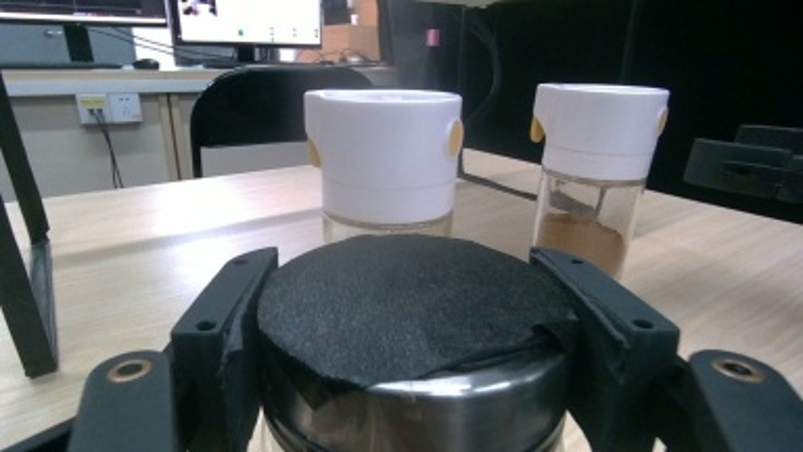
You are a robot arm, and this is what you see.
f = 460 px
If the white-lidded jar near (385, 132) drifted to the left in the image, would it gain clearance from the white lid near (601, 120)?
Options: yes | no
yes

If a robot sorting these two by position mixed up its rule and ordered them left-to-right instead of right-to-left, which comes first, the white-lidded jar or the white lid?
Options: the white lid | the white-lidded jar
the white-lidded jar

